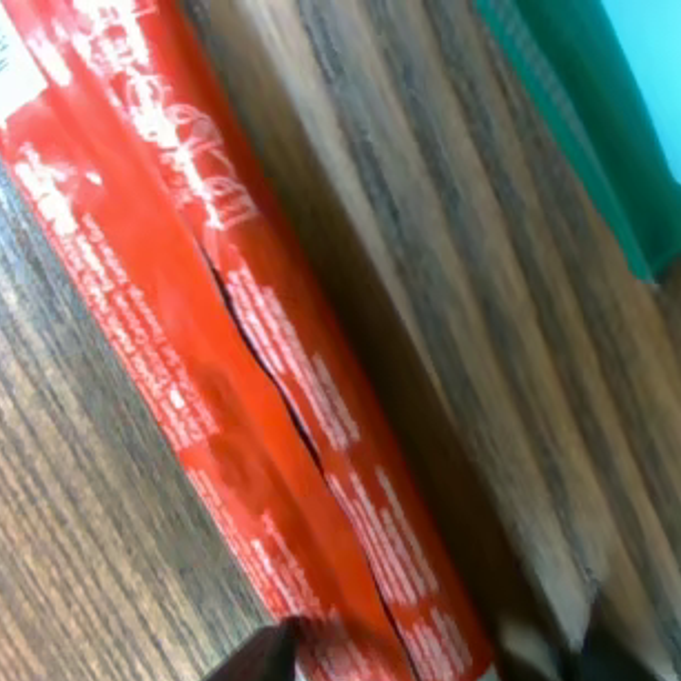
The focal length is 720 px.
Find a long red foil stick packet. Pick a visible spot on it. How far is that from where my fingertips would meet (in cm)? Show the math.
Where the fingertips would meet: at (433, 662), depth ~ 9.5 cm
Long red foil stick packet: at (83, 76), depth ~ 7.7 cm
Ahead = object depth - fingertip depth = 7.7 - 9.5 = -1.8 cm
Right of the fingertips ~ -3.8 cm
Down from the fingertips ~ -7.0 cm
Straight-line distance = sqrt(ahead**2 + right**2 + down**2) = sqrt((-1.8)**2 + (-3.8)**2 + (-7.0)**2) = 8.2 cm
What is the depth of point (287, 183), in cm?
8.8
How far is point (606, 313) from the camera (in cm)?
8.5
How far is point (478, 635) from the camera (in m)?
0.09
